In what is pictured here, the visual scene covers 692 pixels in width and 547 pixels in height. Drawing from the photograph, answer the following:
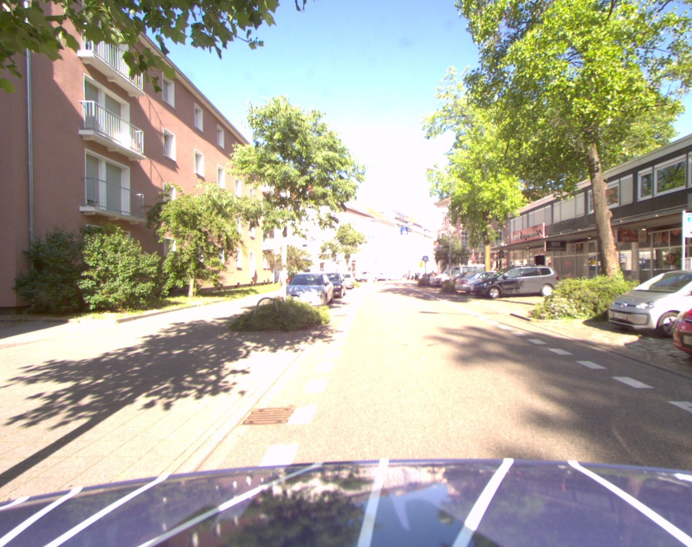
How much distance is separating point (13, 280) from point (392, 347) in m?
11.6

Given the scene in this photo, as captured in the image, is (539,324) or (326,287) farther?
(326,287)

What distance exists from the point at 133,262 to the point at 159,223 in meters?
4.87

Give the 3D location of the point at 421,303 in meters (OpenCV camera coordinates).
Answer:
(3.79, 1.46, 17.65)

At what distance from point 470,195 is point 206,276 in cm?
1722

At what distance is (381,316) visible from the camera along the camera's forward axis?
13140mm

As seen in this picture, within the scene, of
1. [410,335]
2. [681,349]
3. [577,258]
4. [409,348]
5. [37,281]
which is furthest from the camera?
[577,258]

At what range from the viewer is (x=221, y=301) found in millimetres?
18610

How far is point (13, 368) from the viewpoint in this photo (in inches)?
274

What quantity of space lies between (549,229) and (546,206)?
1.90m

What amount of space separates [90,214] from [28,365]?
884cm

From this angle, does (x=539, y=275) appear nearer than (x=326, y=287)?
No

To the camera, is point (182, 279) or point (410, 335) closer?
point (410, 335)

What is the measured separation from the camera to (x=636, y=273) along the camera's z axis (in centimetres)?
1811

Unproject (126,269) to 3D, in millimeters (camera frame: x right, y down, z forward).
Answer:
(-6811, -115, 12463)

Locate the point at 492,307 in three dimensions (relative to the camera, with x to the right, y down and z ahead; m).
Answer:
(6.56, 1.49, 15.57)

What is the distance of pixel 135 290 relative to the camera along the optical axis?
1317cm

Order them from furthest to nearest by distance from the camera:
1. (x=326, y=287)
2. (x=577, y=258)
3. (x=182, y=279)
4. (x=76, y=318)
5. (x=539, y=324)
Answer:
1. (x=577, y=258)
2. (x=182, y=279)
3. (x=326, y=287)
4. (x=76, y=318)
5. (x=539, y=324)

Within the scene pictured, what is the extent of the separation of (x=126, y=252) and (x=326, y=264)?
4409 cm

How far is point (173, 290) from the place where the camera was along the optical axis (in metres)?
19.3

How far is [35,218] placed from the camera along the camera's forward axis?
501 inches

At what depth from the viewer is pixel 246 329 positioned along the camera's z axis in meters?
9.88

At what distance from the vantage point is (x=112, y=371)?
6621mm
